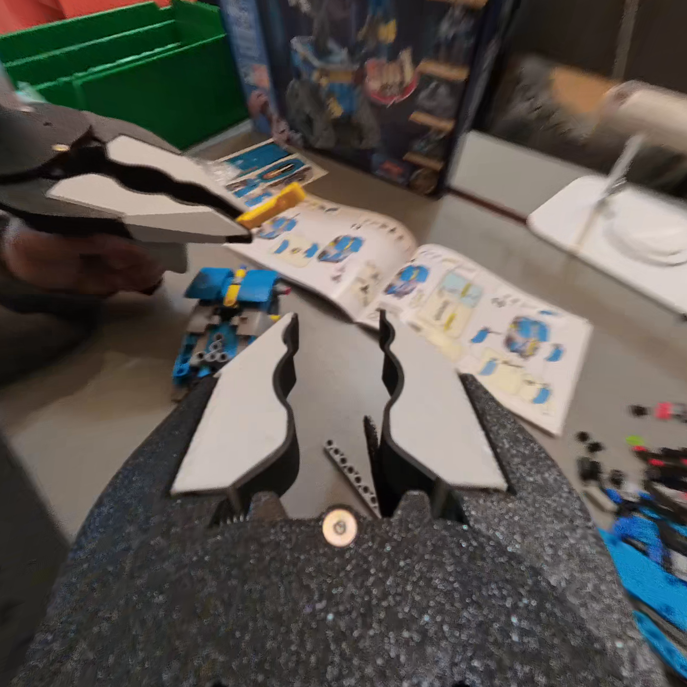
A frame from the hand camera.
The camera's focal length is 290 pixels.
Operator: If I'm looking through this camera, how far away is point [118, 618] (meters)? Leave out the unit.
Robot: 0.042
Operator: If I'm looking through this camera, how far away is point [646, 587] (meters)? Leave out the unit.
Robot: 0.171
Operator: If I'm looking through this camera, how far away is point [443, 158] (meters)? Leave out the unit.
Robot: 0.331
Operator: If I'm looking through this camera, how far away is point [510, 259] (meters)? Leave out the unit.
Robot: 0.324
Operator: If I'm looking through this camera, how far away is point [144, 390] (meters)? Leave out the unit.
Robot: 0.241
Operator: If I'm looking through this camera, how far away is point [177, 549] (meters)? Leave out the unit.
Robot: 0.049
